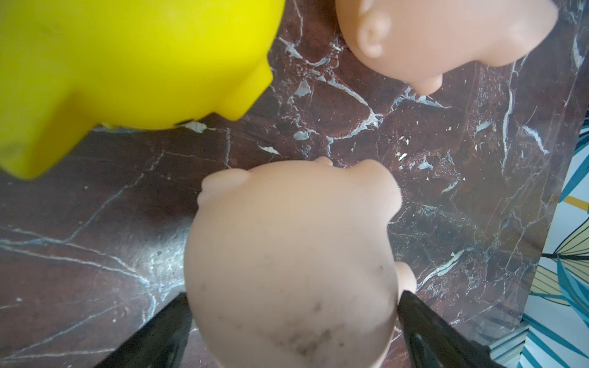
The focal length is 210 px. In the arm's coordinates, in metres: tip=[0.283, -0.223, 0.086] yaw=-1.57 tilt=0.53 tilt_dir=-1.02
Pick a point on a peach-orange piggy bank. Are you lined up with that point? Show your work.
Peach-orange piggy bank: at (446, 32)
Spot straight below the gripper: (293, 299)
Offset right in the image ~ 0.078 m
Offset up in the image ~ 0.115 m
Image right, in the arm's axes = (cos(yaw), sin(yaw)) = (cos(-1.57), sin(-1.57)) = (0.001, -1.000)
Image up, in the arm's axes = (-sin(yaw), cos(yaw)) = (1.000, 0.001)
Move = offset right * image right + offset up * image up = 0.078 * (0.001, -1.000) + 0.115 * (1.000, 0.001) = (0.115, -0.078) m
Target = tip + move = (0.283, -0.223) + (0.115, -0.078) = (0.398, -0.301) m
Distance to move = sqrt(0.115**2 + (-0.078)**2) = 0.139 m
Lined up (within 0.02 m)? 0.139 >= 0.02, so no
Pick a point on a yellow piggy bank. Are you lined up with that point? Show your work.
Yellow piggy bank: at (127, 64)
Spot straight below the gripper: (293, 299)
Offset right in the image ~ -0.049 m
Offset up in the image ~ 0.084 m
Image right, in the arm's axes = (cos(yaw), sin(yaw)) = (cos(-1.57), sin(-1.57)) = (0.001, -1.000)
Image up, in the arm's axes = (-sin(yaw), cos(yaw)) = (1.000, 0.001)
Move = offset right * image right + offset up * image up = -0.049 * (0.001, -1.000) + 0.084 * (1.000, 0.001) = (0.084, 0.049) m
Target = tip + move = (0.283, -0.223) + (0.084, 0.049) = (0.367, -0.174) m
Distance to move = sqrt(0.084**2 + 0.049**2) = 0.097 m
Lined up (within 0.02 m)? 0.097 >= 0.02, so no
